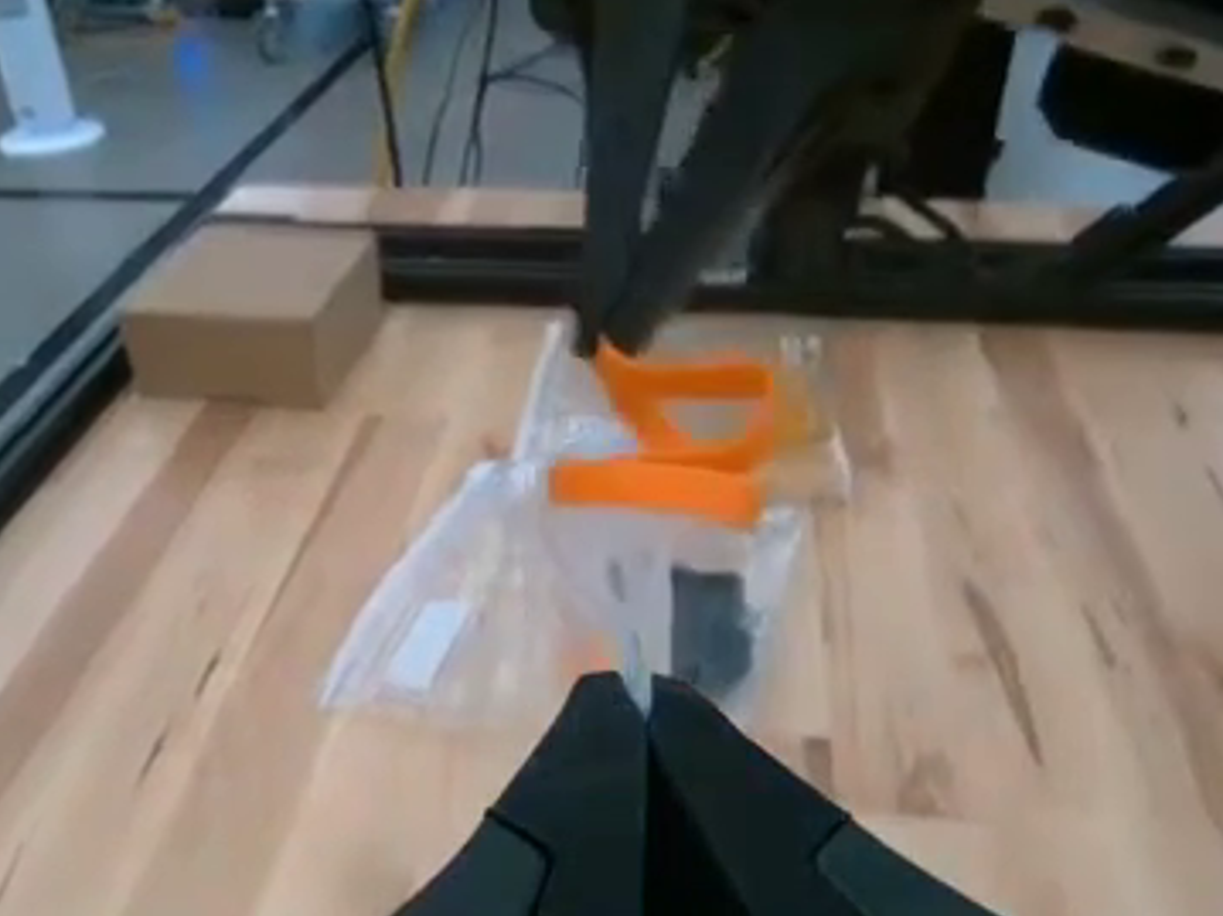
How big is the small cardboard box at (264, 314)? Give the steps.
Actual size ≈ 13.4 cm
Endpoints: (128, 307), (380, 321)
Size in the image = √((380 − 128)² + (321 − 307)²) = 252 px
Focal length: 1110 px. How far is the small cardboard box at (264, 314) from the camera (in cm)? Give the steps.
Depth = focal length × actual size ÷ size in the image = 1110 × 13.4 ÷ 252 = 59.0 cm
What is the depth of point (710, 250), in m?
0.166
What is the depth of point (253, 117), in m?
3.432
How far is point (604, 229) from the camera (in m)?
0.164
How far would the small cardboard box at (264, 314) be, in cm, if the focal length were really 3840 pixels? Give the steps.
Depth = focal length × actual size ÷ size in the image = 3840 × 13.4 ÷ 252 = 204.2 cm
